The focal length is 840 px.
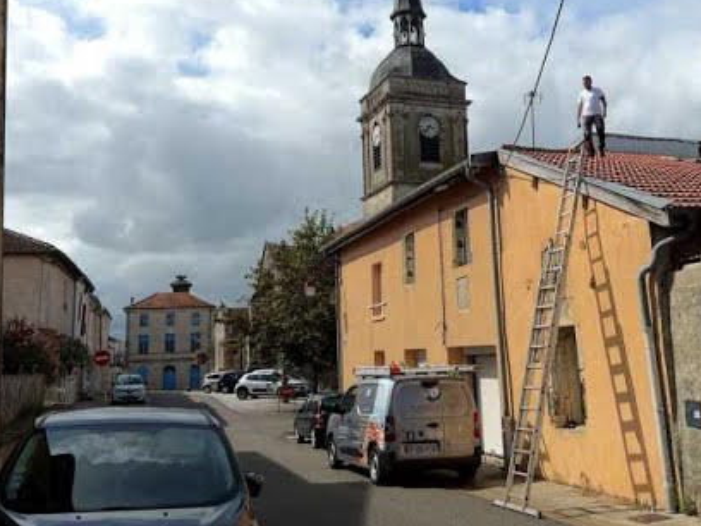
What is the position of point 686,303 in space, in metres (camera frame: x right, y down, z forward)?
(3.99, 0.48, 9.81)

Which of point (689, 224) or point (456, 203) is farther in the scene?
point (456, 203)

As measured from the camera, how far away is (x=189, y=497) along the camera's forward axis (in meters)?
5.24

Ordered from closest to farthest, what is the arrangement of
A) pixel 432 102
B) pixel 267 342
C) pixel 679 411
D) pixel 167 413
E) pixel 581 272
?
pixel 167 413 < pixel 679 411 < pixel 581 272 < pixel 267 342 < pixel 432 102

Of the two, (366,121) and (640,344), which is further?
(366,121)

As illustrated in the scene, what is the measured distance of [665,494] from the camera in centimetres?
1008

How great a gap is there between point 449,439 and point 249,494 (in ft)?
25.8

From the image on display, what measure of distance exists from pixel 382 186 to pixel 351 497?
4135 centimetres

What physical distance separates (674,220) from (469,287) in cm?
630

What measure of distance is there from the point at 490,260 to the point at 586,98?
11.5 ft

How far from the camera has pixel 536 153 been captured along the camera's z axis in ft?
50.0

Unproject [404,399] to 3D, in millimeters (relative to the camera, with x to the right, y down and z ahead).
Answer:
(858, 2148, 13302)

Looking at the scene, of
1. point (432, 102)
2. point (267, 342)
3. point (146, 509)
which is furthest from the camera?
point (432, 102)

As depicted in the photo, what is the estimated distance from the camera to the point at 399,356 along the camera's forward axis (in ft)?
66.0

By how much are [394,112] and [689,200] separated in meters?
43.0

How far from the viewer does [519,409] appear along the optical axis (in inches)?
505

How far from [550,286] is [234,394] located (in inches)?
1631

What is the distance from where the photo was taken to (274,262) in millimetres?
36484

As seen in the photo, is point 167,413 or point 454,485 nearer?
point 167,413

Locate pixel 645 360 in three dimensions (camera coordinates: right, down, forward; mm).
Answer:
(3754, 1239, 10560)

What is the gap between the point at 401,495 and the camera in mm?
12440

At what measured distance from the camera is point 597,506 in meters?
10.9

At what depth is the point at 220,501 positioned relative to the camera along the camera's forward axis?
5256mm
